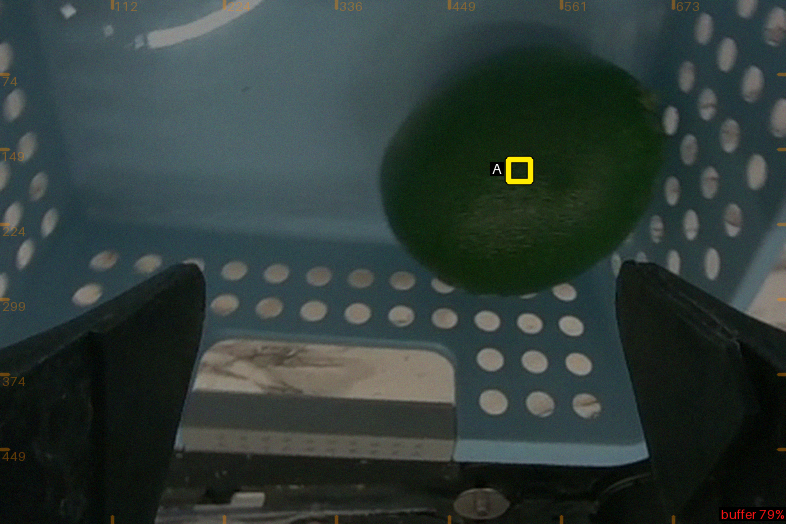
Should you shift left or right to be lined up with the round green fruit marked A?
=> right
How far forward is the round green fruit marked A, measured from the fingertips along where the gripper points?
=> 3.9 cm
